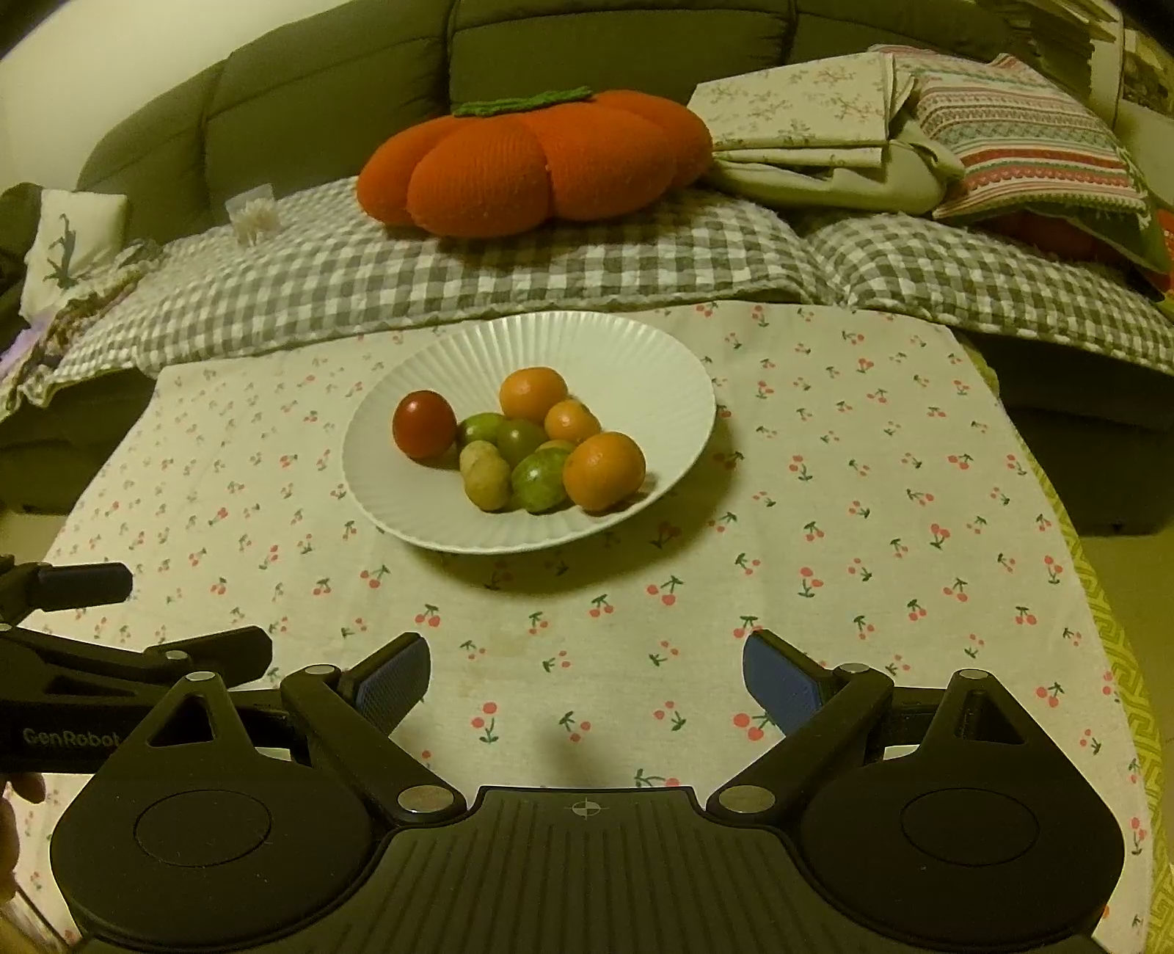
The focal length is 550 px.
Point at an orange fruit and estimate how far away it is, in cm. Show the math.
Pixel: (605, 468)
Edges: (567, 491), (639, 448)
Span in the image = √((639 − 567)² + (491 − 448)²) = 84 px
Real span ≈ 3.6 cm
Depth = focal length × real span / span in the image = 550 × 3.6 / 84 = 23.6 cm
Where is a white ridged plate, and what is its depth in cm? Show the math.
Pixel: (642, 382)
Edges: (342, 463), (715, 400)
Span in the image = √((715 − 342)² + (463 − 400)²) = 378 px
Real span ≈ 20.6 cm
Depth = focal length × real span / span in the image = 550 × 20.6 / 378 = 30.0 cm
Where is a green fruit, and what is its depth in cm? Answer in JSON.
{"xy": [515, 432], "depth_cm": 29.7}
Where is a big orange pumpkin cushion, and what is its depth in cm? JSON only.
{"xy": [491, 170], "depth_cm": 38.0}
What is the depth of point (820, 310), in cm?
38.1
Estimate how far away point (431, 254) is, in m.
0.447
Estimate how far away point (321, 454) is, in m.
0.347
